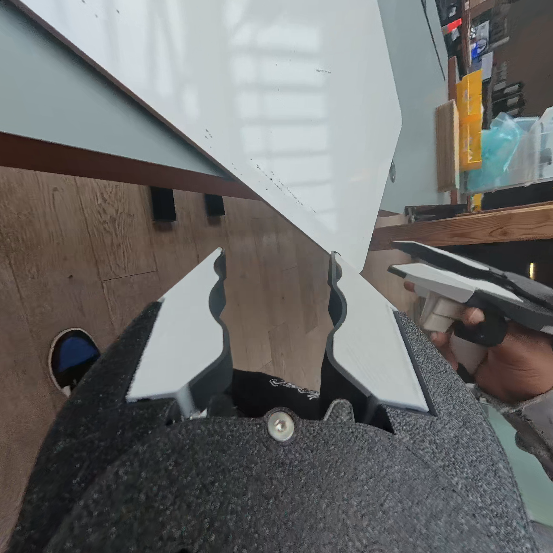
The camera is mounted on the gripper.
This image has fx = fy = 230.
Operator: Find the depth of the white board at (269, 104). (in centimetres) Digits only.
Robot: 14.5
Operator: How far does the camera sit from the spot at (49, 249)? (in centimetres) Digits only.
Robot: 61.2
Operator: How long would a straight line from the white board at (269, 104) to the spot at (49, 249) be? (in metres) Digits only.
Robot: 0.755
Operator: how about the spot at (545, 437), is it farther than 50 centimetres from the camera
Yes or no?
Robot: No.
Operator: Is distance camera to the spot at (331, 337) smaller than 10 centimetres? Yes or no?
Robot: Yes.
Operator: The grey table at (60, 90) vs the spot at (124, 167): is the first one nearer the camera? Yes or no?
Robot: Yes.
